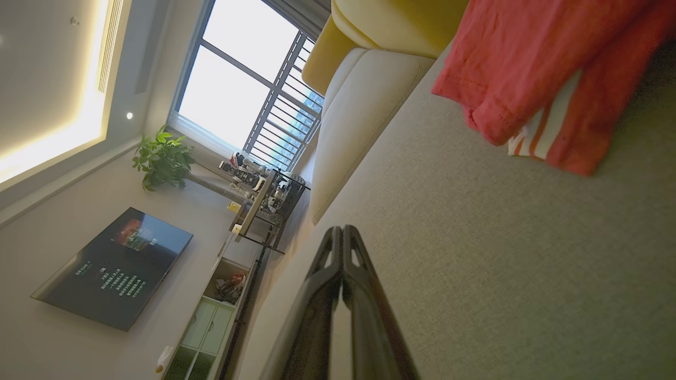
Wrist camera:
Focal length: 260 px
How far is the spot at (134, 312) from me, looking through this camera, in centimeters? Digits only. 222.3
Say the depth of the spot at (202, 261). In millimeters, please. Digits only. 2952
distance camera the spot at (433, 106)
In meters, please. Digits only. 0.309
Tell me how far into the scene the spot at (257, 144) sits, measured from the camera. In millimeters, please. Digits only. 4274
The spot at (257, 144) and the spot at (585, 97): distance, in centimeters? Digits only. 451.4
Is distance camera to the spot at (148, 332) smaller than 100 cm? no
